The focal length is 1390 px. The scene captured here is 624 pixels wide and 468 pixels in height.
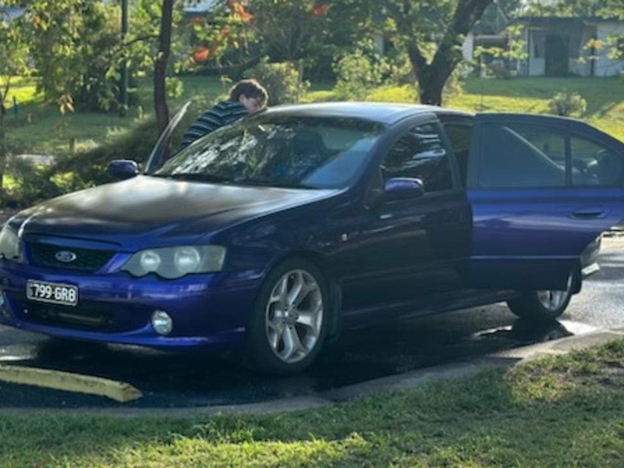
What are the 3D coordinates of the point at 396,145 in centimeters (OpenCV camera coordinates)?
(56, -58, 914)

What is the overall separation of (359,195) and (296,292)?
83 centimetres

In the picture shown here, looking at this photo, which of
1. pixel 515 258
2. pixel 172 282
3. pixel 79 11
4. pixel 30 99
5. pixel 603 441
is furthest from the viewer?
pixel 30 99

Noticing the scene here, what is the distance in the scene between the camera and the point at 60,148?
92.2ft

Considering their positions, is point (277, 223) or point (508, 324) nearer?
point (277, 223)

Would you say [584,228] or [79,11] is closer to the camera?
[584,228]

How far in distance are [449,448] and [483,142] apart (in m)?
4.05

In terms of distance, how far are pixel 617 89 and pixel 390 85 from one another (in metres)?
20.9

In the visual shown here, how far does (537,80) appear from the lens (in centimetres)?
6468

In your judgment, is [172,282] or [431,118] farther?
[431,118]

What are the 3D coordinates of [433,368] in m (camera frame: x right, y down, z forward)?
(0.74, 0.82, 8.45)

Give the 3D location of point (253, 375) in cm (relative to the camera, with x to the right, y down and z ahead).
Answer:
(-35, 83, 818)

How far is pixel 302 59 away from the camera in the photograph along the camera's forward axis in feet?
107

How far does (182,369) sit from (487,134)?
2799 millimetres

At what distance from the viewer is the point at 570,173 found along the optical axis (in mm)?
9691

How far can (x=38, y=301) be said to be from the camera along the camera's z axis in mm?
8031

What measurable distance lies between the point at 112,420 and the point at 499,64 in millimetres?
62783

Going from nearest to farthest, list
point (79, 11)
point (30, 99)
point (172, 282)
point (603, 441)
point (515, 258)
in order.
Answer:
1. point (603, 441)
2. point (172, 282)
3. point (515, 258)
4. point (79, 11)
5. point (30, 99)

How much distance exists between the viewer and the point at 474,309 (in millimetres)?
11249

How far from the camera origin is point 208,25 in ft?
87.2

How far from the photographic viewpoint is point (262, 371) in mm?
8115

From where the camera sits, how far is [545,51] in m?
71.9

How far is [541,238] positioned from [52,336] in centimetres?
337
